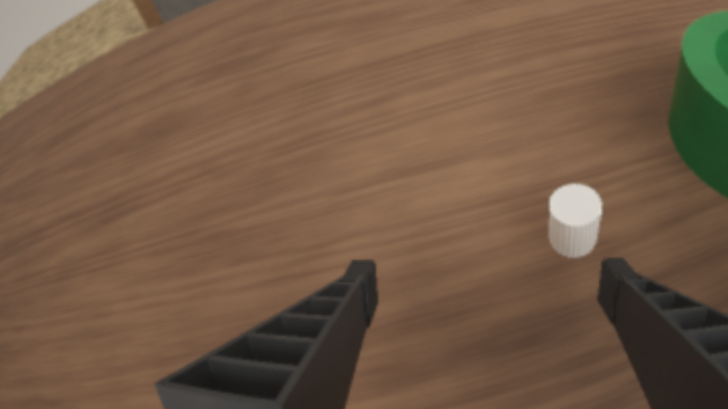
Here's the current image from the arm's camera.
I wonder if the spot at pixel (561,127) is further away from the camera than the cap at (575,219). yes
Work out how far the spot at pixel (726,152) is from the camera's viewpoint. Answer in cm. 15.0
At what distance from the camera does the spot at pixel (199,299) appear (cm)? 22.8
Would you say the spot at pixel (236,99) sits under 20 centimeters away from the camera? no
I'd like to know which is nearer the camera: the spot at pixel (469,43) or the spot at pixel (399,281). spot at pixel (399,281)
Estimate how far from the lens the spot at pixel (473,152) is. Answer in cm. 23.1
